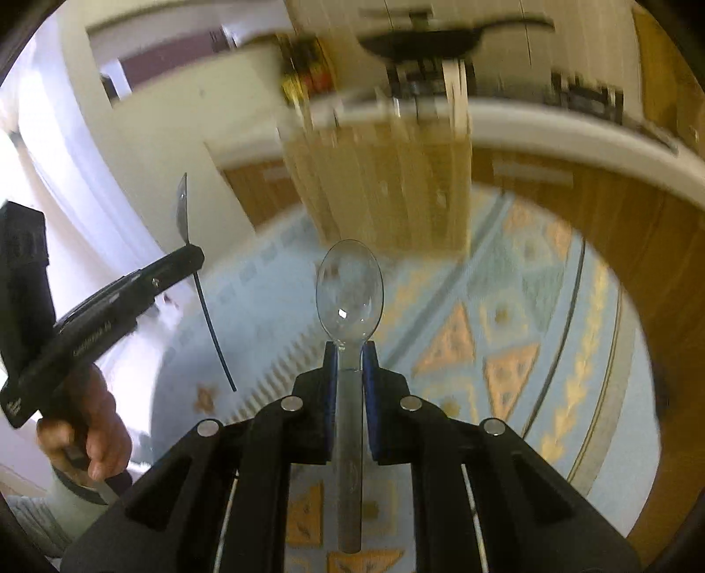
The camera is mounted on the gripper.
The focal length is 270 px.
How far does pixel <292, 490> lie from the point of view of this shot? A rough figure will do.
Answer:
0.17 meters
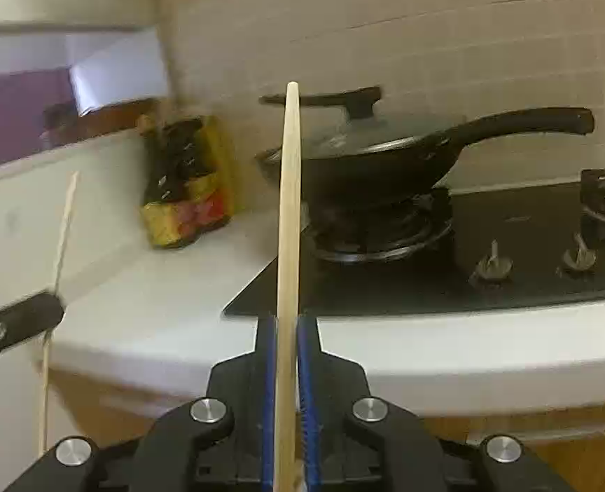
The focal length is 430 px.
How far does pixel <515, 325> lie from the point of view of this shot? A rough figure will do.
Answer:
0.36 meters
